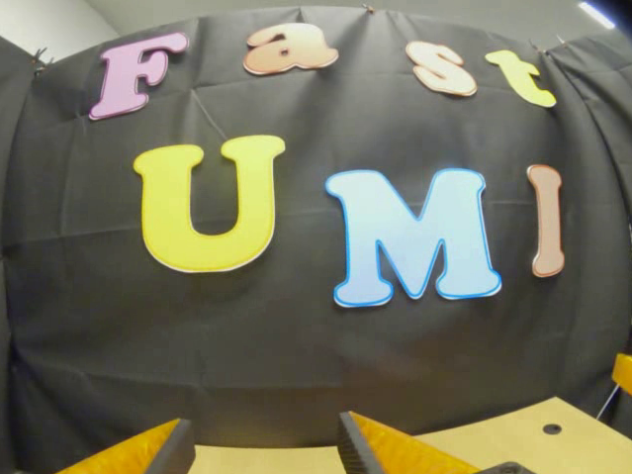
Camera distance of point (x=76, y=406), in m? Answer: 0.547 meters.
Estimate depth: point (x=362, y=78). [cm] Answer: 84.3 centimeters.
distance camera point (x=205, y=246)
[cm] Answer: 68.2 centimeters.
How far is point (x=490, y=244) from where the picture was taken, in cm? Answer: 71.1 centimeters.
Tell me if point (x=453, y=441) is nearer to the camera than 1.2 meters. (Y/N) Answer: Y.
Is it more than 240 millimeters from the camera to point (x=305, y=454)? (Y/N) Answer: Y.
